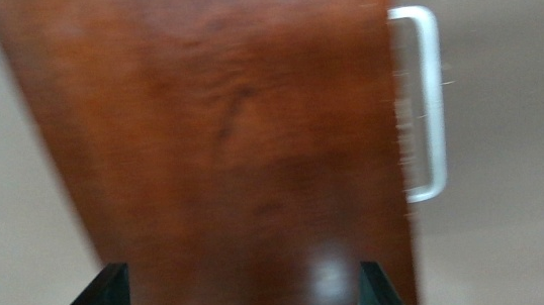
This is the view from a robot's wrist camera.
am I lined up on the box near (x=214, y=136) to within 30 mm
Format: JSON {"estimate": false}
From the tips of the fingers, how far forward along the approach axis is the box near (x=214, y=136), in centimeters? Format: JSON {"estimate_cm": 11.0}
